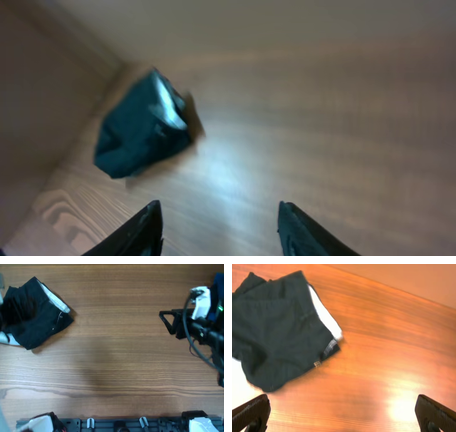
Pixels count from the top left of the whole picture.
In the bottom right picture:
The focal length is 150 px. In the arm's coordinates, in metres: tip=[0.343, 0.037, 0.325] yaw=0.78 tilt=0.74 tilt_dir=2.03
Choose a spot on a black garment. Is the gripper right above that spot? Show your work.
Black garment: pixel (269, 343)
Spot straight below the gripper: (307, 388)
Offset right in the image ≈ -0.101 m
Offset up in the image ≈ 0.107 m
Image right, in the arm's axes = (cos(yaw), sin(yaw)) = (cos(0.78), sin(0.78)) = (0.711, 0.703)
Image up, in the arm's axes = (-sin(yaw), cos(yaw)) = (-0.703, 0.711)
Move = offset right · image right + offset up · image up = -0.101 · (0.711, 0.703) + 0.107 · (-0.703, 0.711) = (-0.147, 0.005) m
Target = tip + move = (0.343, 0.037) + (-0.147, 0.005) = (0.196, 0.042) m
Distance to move = √((-0.147)² + 0.005²) = 0.147 m
Lined up (within 0.02 m)? 0.147 ≥ 0.02, so no
